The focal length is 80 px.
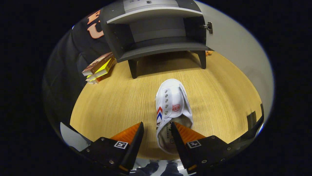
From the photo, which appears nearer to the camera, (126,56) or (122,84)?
(126,56)

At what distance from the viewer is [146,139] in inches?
6.52

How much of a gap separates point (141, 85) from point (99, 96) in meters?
0.214

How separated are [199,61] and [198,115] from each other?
1.010ft

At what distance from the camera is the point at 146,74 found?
0.329 m

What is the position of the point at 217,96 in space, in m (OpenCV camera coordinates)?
(0.190, 0.020, 0.203)

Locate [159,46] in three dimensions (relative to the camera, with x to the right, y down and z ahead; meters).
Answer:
(0.002, -0.191, 0.252)

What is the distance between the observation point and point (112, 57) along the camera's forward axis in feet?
1.406

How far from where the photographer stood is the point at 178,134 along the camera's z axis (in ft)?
0.335

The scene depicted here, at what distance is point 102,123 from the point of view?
0.687 feet

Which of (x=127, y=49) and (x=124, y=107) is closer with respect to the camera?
(x=124, y=107)

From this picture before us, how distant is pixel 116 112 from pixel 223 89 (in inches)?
14.93

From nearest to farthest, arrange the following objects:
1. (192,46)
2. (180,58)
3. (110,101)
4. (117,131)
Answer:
(117,131) → (192,46) → (110,101) → (180,58)

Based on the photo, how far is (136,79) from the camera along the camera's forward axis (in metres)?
0.322

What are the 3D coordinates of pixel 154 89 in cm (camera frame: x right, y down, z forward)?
(-1.3, -0.5, 26.6)

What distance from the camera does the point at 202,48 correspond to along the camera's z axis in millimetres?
210

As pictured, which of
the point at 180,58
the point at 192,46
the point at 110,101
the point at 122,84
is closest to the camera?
the point at 192,46

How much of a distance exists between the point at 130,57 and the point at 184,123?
0.875ft

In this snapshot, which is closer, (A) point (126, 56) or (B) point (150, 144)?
(B) point (150, 144)

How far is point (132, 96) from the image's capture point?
0.863 ft

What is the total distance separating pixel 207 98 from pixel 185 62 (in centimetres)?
22.6

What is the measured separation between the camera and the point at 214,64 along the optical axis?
31.5 cm

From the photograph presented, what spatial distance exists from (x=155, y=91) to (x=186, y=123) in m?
0.149
